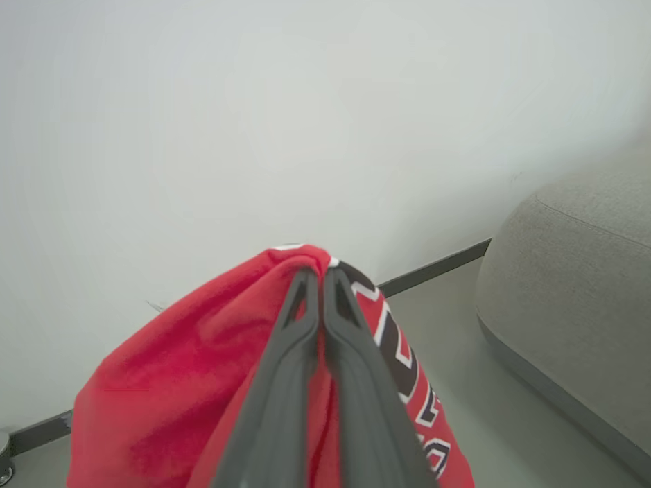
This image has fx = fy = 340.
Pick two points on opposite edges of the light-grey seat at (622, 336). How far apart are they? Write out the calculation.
True span ≈ 43.1 cm
Opposite edges: (622, 155), (622, 459)
Apparent span = 459 - 155 = 304 px
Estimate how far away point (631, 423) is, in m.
0.388
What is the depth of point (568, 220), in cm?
42.5
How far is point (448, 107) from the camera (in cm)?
63.2
